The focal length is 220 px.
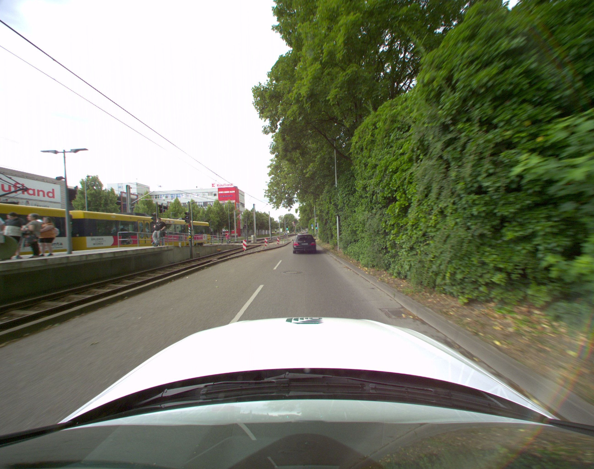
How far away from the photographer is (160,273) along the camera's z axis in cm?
1017

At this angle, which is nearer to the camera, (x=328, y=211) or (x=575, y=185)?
(x=575, y=185)

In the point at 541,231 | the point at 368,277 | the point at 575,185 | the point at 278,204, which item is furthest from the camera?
the point at 278,204

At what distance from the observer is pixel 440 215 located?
4199mm

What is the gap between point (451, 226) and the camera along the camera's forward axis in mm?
3863

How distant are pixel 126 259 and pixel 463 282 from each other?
12933 mm

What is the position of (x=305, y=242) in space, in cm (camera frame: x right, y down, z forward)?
(32, 64, 1575)

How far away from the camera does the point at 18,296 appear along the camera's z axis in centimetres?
643

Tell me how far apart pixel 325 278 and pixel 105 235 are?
18.4m

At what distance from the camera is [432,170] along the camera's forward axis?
3766mm

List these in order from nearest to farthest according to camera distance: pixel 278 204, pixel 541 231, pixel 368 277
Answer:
pixel 541 231 < pixel 368 277 < pixel 278 204

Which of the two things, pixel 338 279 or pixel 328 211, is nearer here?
pixel 338 279

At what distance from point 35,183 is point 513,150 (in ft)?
174

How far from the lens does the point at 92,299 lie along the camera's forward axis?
5.71 meters

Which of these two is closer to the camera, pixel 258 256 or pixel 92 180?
pixel 258 256

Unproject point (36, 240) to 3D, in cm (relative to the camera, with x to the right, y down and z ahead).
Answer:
(-873, 24, 734)

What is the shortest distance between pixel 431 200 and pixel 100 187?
46359mm

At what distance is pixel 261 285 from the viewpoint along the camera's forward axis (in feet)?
21.6

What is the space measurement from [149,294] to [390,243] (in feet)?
22.1

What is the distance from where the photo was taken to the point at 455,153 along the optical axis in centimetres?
342

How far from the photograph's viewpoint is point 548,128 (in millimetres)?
2226

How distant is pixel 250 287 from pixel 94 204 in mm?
40342

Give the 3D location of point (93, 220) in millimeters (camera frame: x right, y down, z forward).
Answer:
(-14224, -856, 15212)
